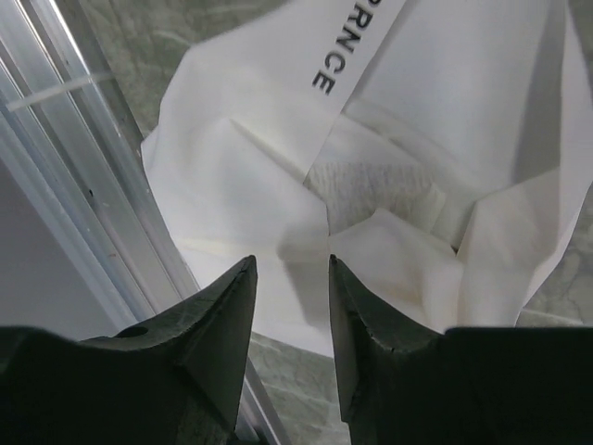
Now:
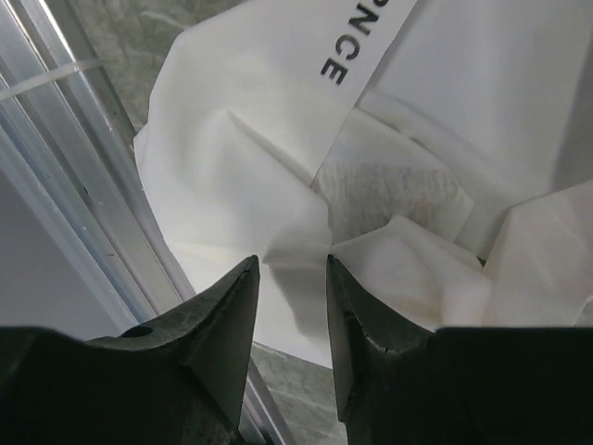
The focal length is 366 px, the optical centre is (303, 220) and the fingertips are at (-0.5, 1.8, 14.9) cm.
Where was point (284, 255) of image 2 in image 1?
[282, 248]
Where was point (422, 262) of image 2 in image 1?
[402, 249]
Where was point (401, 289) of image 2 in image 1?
[386, 275]
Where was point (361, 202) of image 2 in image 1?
[348, 197]
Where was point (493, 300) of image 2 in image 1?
[465, 281]
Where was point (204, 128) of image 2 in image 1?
[208, 133]
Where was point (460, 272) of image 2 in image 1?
[437, 258]
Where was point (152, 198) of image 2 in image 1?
[158, 198]
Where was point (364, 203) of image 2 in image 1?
[351, 198]
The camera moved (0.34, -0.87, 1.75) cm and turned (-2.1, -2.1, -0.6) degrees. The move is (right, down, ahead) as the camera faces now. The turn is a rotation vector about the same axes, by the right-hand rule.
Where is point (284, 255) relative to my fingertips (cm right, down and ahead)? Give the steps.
Same point in image 1: (282, 248)
Lens distortion: small
With the camera's turn undone = (282, 248) rotated by (2.1, 2.1, 0.6) degrees = (295, 234)
Parallax in y = 234 - 255 = -21 px
Pixels from centre = 234 - 220 = 14 px
Depth = (focal length × move down - pixels from centre × move ahead) / parallax = (366 × (-0.87) - 14 × 1.75) / (-21) = (-318.42 - 24.5) / (-21) = -342.92 / (-21) = 16.3 cm
Right of the camera = (x - centre x) × depth / focal length = (284 - 303) × 16.3 / 366 = -0.8 cm
Down from the camera = (y - centre y) × depth / focal length = (255 - 220) × 16.3 / 366 = 1.6 cm
From the fingertips = (right, down, depth) - fingertips = (-0.8, 1.6, 16.3) - (-0.5, 1.8, 14.9) = (-0.3, -0.2, 1.4) cm
Between the fingers? maybe
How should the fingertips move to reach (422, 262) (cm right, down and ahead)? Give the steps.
Same point in image 1: (402, 249)
Lens distortion: small
With the camera's turn undone = (402, 249) rotated by (2.1, 2.1, 0.6) degrees = (416, 237)
Parallax in y = 237 - 262 = -25 px
Pixels from centre = 237 - 220 = 17 px
Depth = (focal length × move down - pixels from centre × move ahead) / parallax = (366 × (-0.87) - 17 × 1.75) / (-25) = (-318.42 - 29.75) / (-25) = -348.17 / (-25) = 13.9 cm
Right of the camera = (x - centre x) × depth / focal length = (422 - 303) × 13.9 / 366 = 4.5 cm
Down from the camera = (y - centre y) × depth / focal length = (262 - 220) × 13.9 / 366 = 1.6 cm
From the fingertips = (right, down, depth) - fingertips = (4.5, 1.6, 13.9) - (-0.5, 1.8, 14.9) = (5.0, -0.2, -1.0) cm
Between the fingers? no
